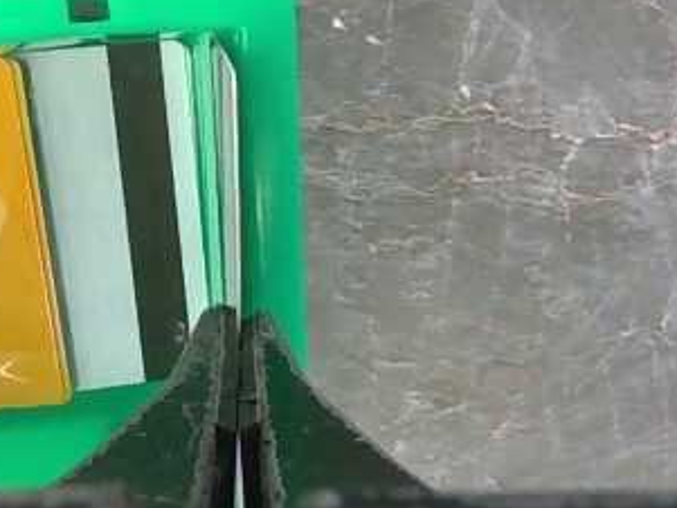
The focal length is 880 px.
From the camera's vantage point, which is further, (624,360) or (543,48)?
(624,360)

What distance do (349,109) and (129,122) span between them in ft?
0.23

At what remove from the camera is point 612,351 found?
280 mm

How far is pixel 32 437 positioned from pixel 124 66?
10.0cm

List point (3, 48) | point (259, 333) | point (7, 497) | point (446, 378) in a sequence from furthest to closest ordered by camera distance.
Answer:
point (446, 378) > point (3, 48) > point (259, 333) > point (7, 497)

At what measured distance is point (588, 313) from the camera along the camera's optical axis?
0.27m

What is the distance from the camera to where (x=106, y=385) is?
212mm

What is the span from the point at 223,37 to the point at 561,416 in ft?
0.56

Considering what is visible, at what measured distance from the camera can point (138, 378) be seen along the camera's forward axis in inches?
8.34

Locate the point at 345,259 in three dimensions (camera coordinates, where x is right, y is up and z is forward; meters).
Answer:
(0.001, -0.001, 0.248)

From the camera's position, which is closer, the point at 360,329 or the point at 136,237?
the point at 136,237

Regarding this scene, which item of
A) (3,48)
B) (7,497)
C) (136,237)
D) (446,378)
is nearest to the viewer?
(7,497)

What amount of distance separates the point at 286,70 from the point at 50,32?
4.7 cm

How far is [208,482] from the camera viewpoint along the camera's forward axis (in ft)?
0.26

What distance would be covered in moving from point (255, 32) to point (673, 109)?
0.494 ft

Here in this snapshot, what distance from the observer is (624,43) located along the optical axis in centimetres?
25.7

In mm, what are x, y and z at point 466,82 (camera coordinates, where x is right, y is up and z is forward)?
(35, 48, 246)

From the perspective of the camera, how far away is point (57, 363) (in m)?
0.21

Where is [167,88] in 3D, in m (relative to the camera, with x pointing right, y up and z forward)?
(-0.037, 0.036, 0.187)

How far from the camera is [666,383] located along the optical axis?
0.29m

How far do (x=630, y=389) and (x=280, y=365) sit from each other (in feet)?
0.65

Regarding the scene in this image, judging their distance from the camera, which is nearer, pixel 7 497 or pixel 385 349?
pixel 7 497

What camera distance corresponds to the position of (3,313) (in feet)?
0.66
